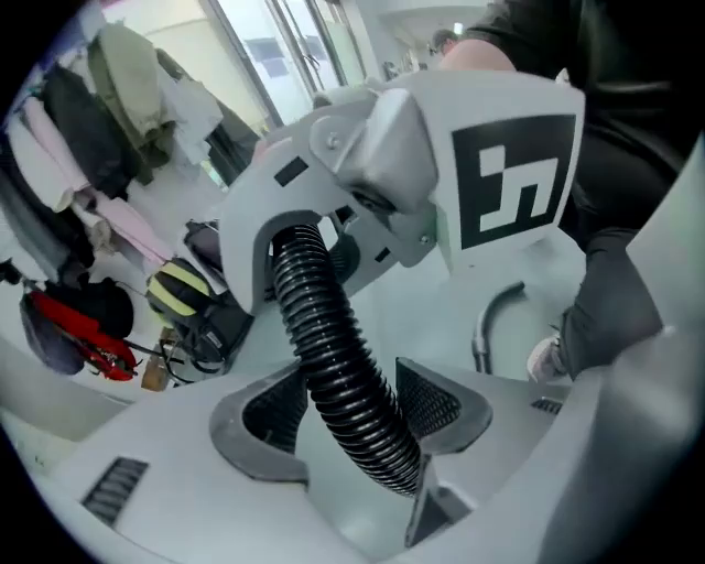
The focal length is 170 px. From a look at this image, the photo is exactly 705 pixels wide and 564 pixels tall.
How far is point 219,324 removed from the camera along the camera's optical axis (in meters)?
0.54

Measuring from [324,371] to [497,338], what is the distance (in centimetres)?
46.9

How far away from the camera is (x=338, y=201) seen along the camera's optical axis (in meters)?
0.10

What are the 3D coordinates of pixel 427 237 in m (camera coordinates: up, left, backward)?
(0.033, -0.058, -0.122)

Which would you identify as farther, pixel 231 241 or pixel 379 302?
pixel 379 302

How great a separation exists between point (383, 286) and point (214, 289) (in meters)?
0.61

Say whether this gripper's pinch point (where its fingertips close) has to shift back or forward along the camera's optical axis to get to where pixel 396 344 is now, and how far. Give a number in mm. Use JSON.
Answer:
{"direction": "forward", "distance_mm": 341}

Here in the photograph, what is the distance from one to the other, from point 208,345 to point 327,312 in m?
0.70

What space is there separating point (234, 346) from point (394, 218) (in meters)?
0.77

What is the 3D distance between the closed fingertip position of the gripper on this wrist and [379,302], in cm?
43.6

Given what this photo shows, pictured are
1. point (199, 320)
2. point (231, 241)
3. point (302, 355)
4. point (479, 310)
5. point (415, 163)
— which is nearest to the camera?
point (415, 163)

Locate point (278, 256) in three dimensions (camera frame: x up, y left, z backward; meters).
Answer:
(0.014, 0.045, -0.094)

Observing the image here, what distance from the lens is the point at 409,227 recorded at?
0.374ft

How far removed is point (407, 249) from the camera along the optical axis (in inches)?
4.98

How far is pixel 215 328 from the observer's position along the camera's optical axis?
1.693ft

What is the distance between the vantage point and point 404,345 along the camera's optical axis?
440 millimetres

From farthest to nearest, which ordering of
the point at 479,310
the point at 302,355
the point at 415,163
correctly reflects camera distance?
the point at 479,310 → the point at 302,355 → the point at 415,163

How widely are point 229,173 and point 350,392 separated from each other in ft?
3.75

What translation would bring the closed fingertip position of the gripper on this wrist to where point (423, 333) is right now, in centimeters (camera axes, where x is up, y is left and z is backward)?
(-9.7, -18.7, -32.2)

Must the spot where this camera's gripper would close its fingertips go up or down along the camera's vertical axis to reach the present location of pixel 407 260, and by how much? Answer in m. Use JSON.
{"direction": "up", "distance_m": 0.069}

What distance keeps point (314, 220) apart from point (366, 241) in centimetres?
4.0

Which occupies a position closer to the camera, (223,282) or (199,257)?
(199,257)

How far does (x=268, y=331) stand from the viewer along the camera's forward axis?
0.62 metres

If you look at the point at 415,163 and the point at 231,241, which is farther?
the point at 231,241

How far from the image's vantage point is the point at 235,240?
3.73 inches

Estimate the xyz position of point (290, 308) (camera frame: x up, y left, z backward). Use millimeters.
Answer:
(-15, 32, -81)

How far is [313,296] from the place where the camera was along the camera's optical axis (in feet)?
0.27
